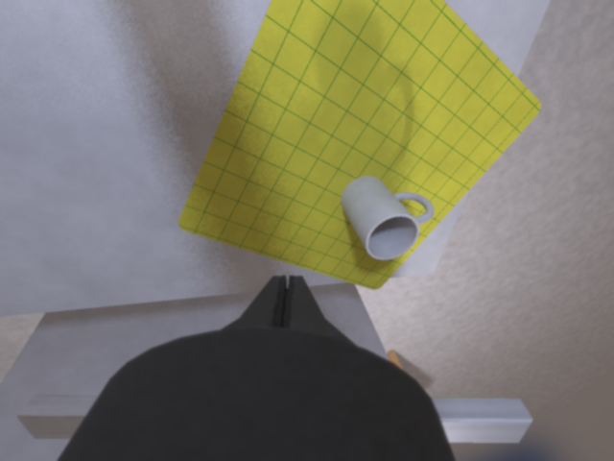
<question>distance from camera to point <412, 230>?</question>
<answer>~35.3 cm</answer>
<question>How far does point <182, 192> lie from the point of view of this shot?</question>
<answer>~35.9 cm</answer>
<question>Estimate depth: the mug at <377, 207>.</question>
<answer>~33.7 cm</answer>
<question>Give me the direct distance from point <74, 5> to the mug at <377, 207>.</question>
<answer>~33.1 cm</answer>
<question>From this vantage point, how far off is point <74, 5>?</question>
<answer>~24.6 cm</answer>
<question>From where this photo was taken, how far away is point <439, 193>?</question>
<answer>~44.0 cm</answer>
<question>How far is point <226, 180> from where the picture was taken?</question>
<answer>~36.1 cm</answer>
<question>Range to point <0, 48>?</question>
<answer>~25.2 cm</answer>
